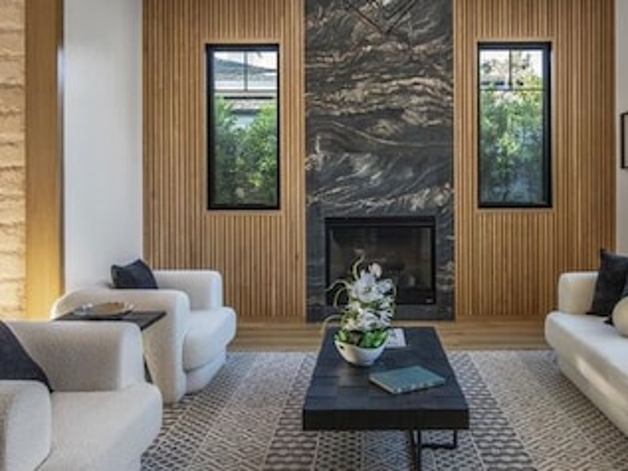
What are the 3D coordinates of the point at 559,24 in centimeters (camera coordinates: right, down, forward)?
(236, -202, 584)

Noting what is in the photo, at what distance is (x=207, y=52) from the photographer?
621cm

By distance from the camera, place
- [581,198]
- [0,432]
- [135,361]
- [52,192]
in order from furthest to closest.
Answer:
1. [581,198]
2. [52,192]
3. [135,361]
4. [0,432]

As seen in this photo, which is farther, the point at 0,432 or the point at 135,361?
the point at 135,361

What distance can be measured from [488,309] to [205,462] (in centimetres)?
368

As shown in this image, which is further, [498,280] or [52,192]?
[498,280]

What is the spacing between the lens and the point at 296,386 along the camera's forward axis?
4.20m

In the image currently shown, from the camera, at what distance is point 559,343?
4045 millimetres

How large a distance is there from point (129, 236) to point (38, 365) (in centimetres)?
319

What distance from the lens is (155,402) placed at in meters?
2.89

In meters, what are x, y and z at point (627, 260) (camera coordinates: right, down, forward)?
(2.09, 0.16, 4.12)

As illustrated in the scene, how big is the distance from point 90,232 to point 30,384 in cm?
291

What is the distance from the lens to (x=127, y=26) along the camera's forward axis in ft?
19.1

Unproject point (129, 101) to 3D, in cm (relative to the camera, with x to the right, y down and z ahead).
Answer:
(-167, -123, 592)

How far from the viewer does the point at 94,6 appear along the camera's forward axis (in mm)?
4996

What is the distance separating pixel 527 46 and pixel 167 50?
3.49 m

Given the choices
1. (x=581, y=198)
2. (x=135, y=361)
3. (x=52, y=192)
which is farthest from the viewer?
(x=581, y=198)

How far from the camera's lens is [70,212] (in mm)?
4547

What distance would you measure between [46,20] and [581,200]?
4.74 m

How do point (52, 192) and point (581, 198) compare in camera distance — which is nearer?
point (52, 192)

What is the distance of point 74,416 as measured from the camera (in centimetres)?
258

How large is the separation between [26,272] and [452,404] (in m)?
3.03

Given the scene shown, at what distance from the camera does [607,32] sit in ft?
19.0
